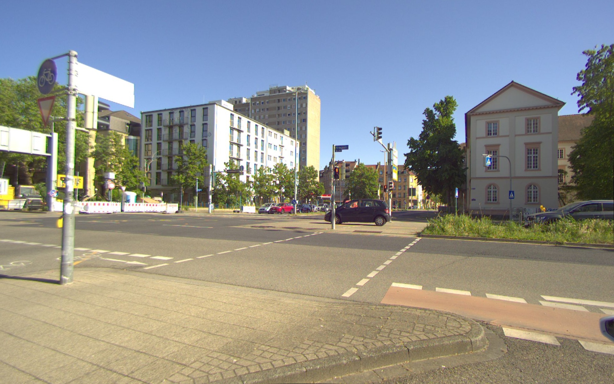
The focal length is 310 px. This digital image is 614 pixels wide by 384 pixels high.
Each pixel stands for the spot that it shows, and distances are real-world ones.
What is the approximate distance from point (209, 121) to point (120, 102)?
177 ft

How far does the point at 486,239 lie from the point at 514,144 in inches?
1290

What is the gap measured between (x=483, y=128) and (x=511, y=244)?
3378 cm

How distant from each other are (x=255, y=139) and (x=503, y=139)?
48.3 metres

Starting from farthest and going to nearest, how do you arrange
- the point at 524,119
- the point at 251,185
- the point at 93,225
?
1. the point at 251,185
2. the point at 524,119
3. the point at 93,225

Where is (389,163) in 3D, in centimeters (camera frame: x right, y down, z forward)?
(679, -249, 2662)

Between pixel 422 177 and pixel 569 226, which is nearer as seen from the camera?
pixel 569 226

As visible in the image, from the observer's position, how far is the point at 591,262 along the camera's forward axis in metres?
7.49

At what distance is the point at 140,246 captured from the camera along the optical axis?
337 inches

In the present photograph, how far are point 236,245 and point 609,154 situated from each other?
43.2 meters

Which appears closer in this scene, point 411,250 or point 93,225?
point 411,250

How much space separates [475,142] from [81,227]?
40996 mm

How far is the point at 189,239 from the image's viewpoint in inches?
396

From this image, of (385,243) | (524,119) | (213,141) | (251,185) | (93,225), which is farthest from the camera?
(251,185)

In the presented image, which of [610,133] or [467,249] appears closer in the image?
[467,249]

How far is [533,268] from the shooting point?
264 inches

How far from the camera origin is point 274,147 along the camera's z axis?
7786 centimetres

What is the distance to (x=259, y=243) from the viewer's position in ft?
31.1

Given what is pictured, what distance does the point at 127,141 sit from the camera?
53.7 meters

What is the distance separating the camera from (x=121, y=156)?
168ft

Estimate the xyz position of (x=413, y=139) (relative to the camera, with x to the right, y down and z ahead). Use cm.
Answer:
(1497, -766, 4534)

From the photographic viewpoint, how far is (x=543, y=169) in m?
36.4

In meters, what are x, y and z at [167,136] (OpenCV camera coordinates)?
(-27.39, -10.69, 60.55)
